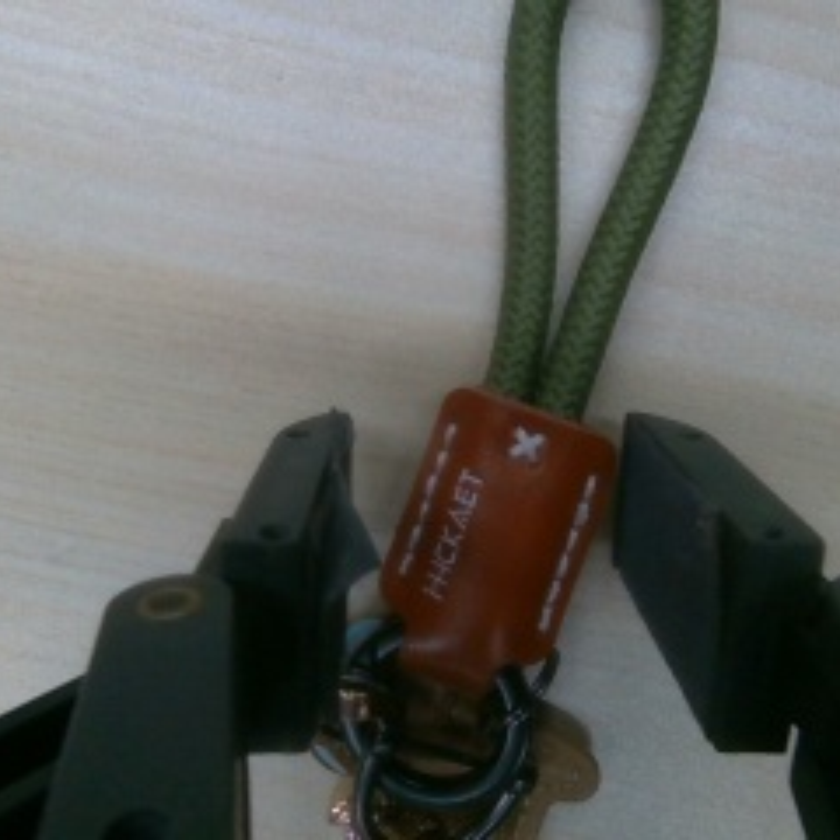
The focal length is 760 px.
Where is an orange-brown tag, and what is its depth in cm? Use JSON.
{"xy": [505, 505], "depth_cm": 8.7}
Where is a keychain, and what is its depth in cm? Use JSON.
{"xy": [460, 754], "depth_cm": 9.4}
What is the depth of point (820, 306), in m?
0.11
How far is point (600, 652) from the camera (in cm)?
12.3
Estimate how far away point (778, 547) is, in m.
0.07
